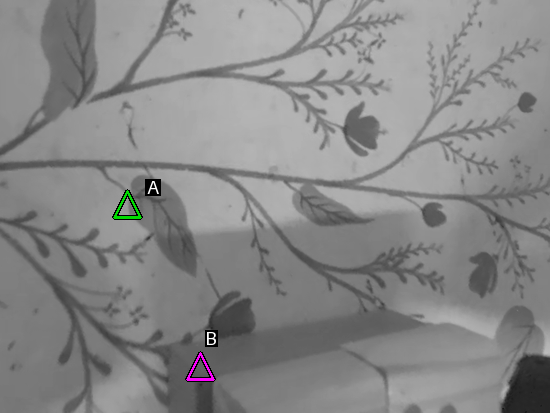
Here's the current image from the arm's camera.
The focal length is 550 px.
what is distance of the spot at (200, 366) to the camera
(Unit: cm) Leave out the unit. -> 11.0
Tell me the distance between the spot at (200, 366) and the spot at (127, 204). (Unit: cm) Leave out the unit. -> 3.3
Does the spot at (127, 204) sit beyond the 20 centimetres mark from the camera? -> No.
